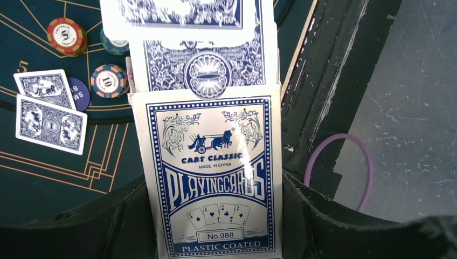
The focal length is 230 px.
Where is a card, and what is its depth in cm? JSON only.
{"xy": [51, 125], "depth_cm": 30.7}
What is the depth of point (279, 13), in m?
0.31
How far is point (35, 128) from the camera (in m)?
0.31
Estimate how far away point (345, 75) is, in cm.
33.1
